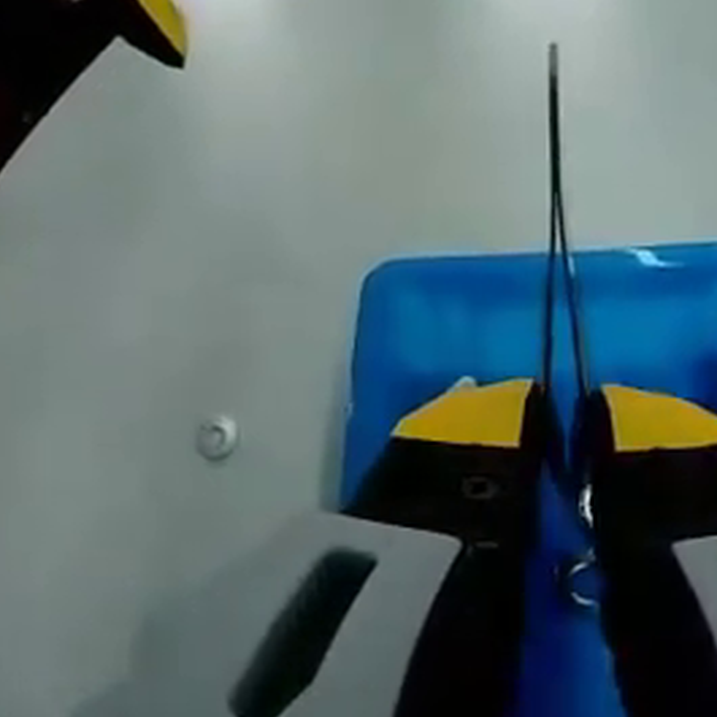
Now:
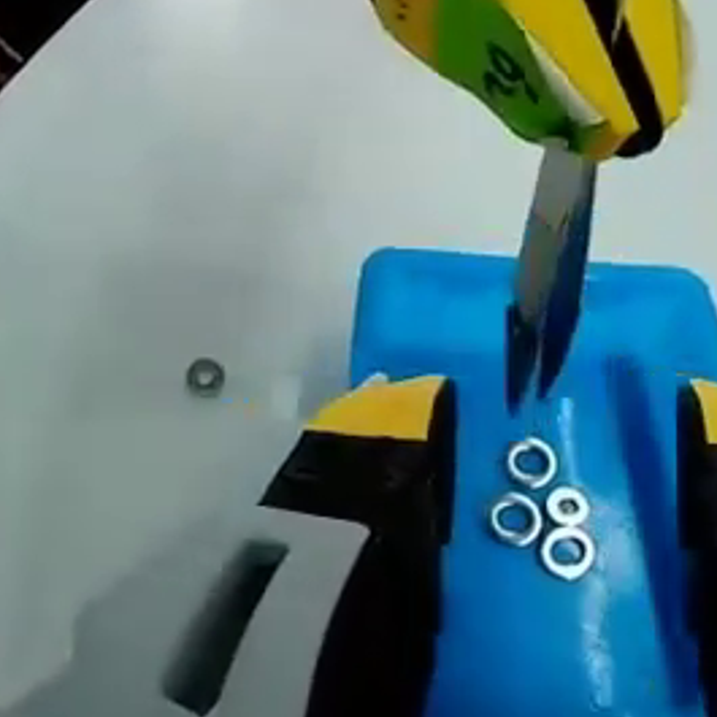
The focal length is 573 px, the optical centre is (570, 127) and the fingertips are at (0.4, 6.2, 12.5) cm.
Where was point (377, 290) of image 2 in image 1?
[383, 302]
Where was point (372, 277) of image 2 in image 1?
[375, 287]
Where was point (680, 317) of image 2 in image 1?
out of view
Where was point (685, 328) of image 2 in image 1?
out of view
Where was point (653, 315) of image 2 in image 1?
out of view
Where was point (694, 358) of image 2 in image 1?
out of view
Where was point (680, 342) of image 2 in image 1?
out of view
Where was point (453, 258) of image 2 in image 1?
[474, 261]
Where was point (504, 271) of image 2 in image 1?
[537, 268]
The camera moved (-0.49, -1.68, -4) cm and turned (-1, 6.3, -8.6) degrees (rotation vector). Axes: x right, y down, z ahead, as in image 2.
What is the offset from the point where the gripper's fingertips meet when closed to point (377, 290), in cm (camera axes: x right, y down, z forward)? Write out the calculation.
Match in image 1: (383, 302)
Lens distortion: large, but it has little effect on this depth
Corrected for the turn = (383, 302) rotated by (1, -6.3, 8.6) degrees = (287, 263)
Shift in x = 287 - 377 = -90 px
Pixels from centre = 287 - 570 = -283 px
Depth = (focal length * move right - pixels from centre * move ahead) / shift = (573 * (-0.49) - (-283) * (-4)) / (-90) = (-280.77 - 1132) / (-90) = -1412.77 / (-90) = 15.7 cm
Right of the camera: about -5.7 cm
Down from the camera: about 4.8 cm
Offset = (right, down, depth) - fingertips = (-5.7, 4.8, 15.7) - (0.4, 6.2, 12.5) = (-6.1, -1.4, 3.2) cm
Between the fingers? no
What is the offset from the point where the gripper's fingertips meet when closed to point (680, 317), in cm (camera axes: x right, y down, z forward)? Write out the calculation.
Match in image 1: out of view, so can't triangulate
Estimated depth: about 20.2 cm
Right of the camera: about 4.1 cm
Down from the camera: about 7.1 cm
Offset = (right, down, depth) - fingertips = (4.1, 7.1, 20.2) - (0.4, 6.2, 12.5) = (3.7, 0.9, 7.7) cm
Between the fingers? no
